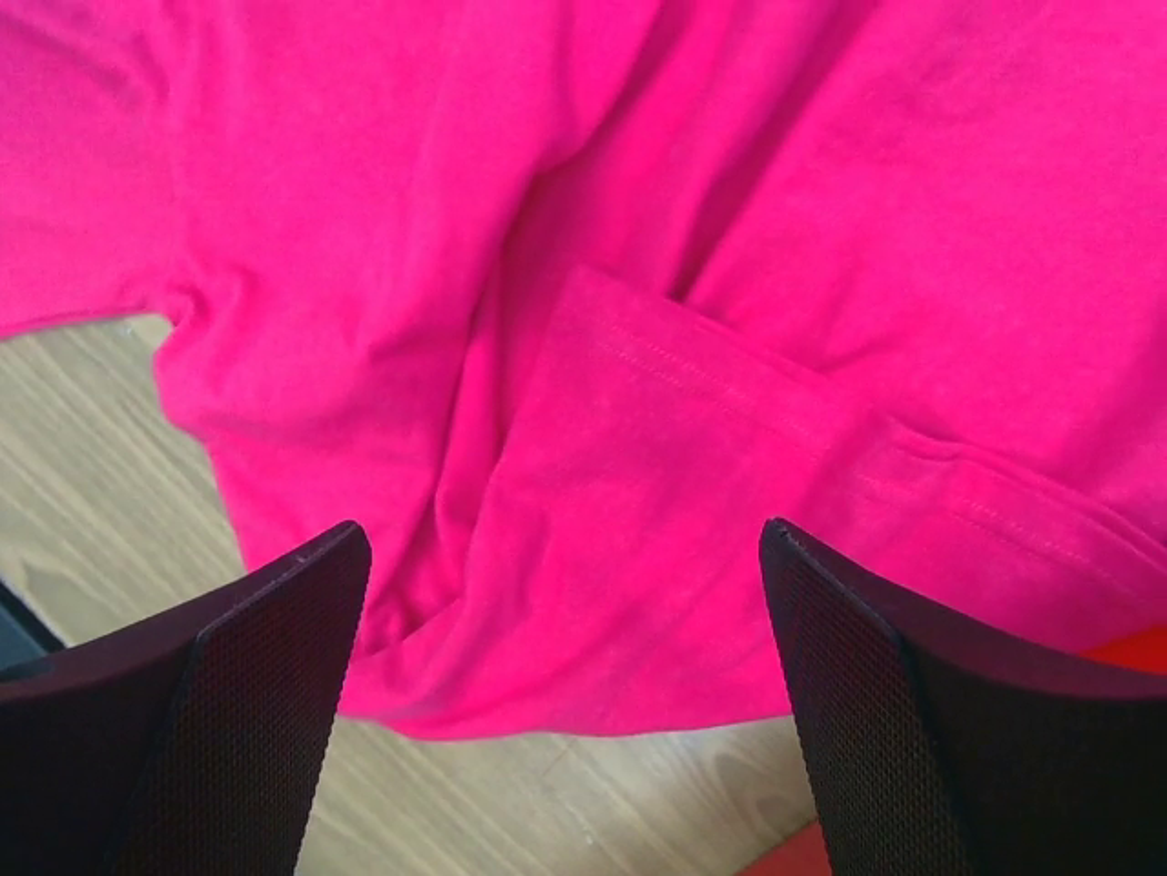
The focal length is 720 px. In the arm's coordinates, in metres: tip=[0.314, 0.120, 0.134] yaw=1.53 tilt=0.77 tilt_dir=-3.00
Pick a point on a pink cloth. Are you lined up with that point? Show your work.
Pink cloth: pixel (557, 292)
Where the gripper would land, going straight down: (625, 458)
Error right in the picture ≈ -0.023 m
Error up in the picture ≈ 0.060 m
Picture right, in the arm's axes = (cos(yaw), sin(yaw)) = (cos(1.53), sin(1.53)) = (0.041, 0.999)
Picture up, in the arm's axes = (-sin(yaw), cos(yaw)) = (-0.999, 0.041)
Move = error right · picture right + error up · picture up = -0.023 · (0.041, 0.999) + 0.060 · (-0.999, 0.041) = (-0.061, -0.021) m
Goal = tip + move = (0.314, 0.120) + (-0.061, -0.021) = (0.253, 0.099) m
Distance to move = √((-0.061)² + (-0.021)²) = 0.065 m
Lined up (within 0.02 m)? 0.065 ≥ 0.02, so no
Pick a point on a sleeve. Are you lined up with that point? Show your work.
Sleeve: pixel (86, 192)
Where the gripper would land, going straight down: (625, 458)
Error right in the picture ≈ -0.220 m
Error up in the picture ≈ 0.106 m
Picture right, in the arm's axes = (cos(yaw), sin(yaw)) = (cos(1.53), sin(1.53)) = (0.041, 0.999)
Picture up, in the arm's axes = (-sin(yaw), cos(yaw)) = (-0.999, 0.041)
Move = error right · picture right + error up · picture up = -0.220 · (0.041, 0.999) + 0.106 · (-0.999, 0.041) = (-0.115, -0.215) m
Goal = tip + move = (0.314, 0.120) + (-0.115, -0.215) = (0.199, -0.095) m
Distance to move = √((-0.115)² + (-0.215)²) = 0.244 m
Lined up (within 0.02 m)? 0.244 ≥ 0.02, so no
